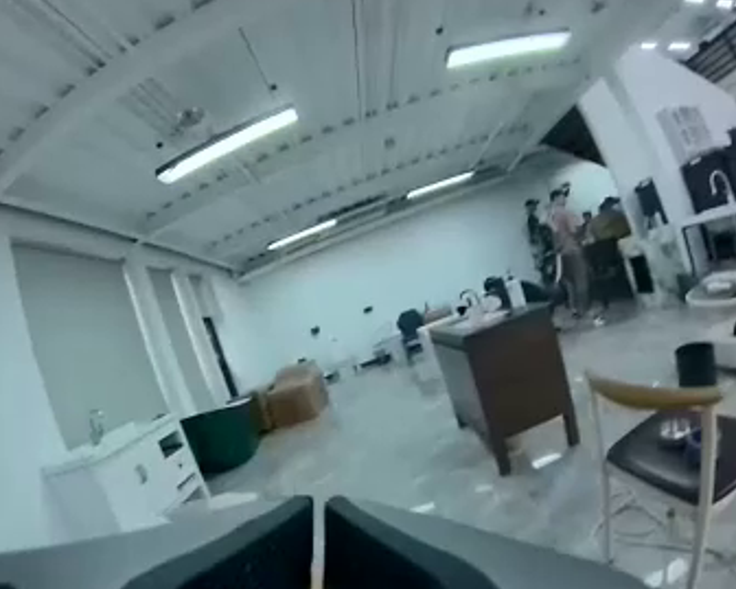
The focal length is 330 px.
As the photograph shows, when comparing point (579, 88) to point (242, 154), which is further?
point (579, 88)

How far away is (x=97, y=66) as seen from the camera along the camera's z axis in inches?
52.69

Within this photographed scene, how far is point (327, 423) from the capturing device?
3.420 metres

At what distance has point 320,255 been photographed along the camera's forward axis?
4970mm

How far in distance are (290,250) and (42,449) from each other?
4023 mm

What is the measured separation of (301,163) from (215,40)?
172.7 cm

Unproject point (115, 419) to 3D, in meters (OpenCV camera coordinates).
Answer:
(-2.159, 1.041, 2.204)

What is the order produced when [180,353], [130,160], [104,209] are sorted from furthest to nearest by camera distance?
[180,353], [104,209], [130,160]

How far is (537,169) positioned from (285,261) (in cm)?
424.3

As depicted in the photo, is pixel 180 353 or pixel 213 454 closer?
pixel 213 454

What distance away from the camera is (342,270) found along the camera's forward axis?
495.0cm

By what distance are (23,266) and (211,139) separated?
5.928ft

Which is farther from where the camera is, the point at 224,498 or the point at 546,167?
the point at 546,167

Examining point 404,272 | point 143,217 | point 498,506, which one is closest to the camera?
point 498,506

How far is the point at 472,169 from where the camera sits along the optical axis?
4838 mm

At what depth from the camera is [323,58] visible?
87.04 inches

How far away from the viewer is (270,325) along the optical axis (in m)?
4.947

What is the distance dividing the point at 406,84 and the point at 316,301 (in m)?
3.125

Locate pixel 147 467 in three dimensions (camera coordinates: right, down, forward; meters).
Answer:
(-1.443, 1.133, 1.702)

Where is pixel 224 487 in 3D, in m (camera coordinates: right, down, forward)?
(-1.217, 1.664, 2.381)

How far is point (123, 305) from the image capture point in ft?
9.648

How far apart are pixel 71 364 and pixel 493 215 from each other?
5529mm

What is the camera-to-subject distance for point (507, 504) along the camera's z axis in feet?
4.121
